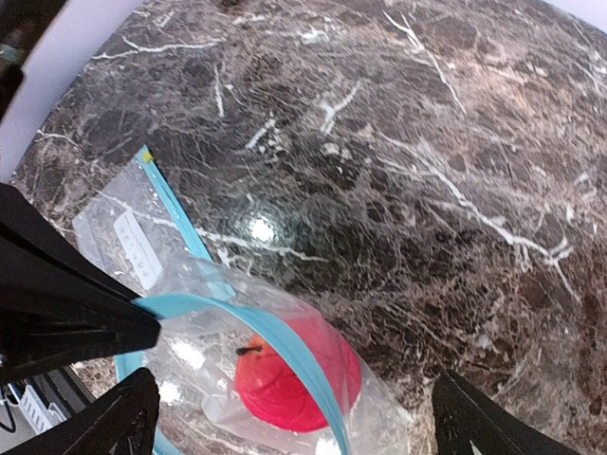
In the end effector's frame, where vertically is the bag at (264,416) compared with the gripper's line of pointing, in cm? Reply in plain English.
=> Approximately 6.1 cm down.
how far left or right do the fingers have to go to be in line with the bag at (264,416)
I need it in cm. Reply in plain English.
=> 1.6 cm to the left or so.
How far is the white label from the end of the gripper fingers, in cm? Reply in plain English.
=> 23.9 cm in a straight line.
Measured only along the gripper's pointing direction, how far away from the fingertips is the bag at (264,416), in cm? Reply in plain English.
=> Something like 2.8 cm.
